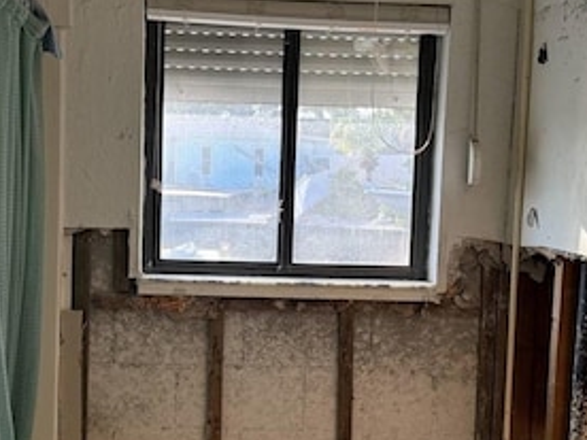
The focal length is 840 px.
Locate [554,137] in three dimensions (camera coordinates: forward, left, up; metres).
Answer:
(2.70, -0.81, 0.26)

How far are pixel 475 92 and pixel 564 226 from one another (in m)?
0.61

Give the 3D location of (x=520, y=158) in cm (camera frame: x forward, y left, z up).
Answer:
(291, -76, 21)

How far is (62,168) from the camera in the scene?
2786mm

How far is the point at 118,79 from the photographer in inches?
111

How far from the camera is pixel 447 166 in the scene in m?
2.97

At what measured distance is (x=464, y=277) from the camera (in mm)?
3010

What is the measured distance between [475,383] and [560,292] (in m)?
0.53

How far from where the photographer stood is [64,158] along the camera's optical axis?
2.81 metres

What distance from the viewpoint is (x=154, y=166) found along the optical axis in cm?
293

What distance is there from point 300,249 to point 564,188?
920mm

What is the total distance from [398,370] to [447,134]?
85cm

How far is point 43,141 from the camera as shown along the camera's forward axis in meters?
2.58

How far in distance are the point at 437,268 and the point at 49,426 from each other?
1435 millimetres

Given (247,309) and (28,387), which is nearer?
(28,387)

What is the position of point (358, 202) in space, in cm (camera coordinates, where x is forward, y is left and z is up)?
(304, -23, 6)

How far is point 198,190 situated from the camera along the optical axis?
2984 millimetres

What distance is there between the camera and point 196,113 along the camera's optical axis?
117 inches

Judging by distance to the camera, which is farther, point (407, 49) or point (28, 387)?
point (407, 49)

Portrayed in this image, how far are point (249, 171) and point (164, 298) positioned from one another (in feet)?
1.79
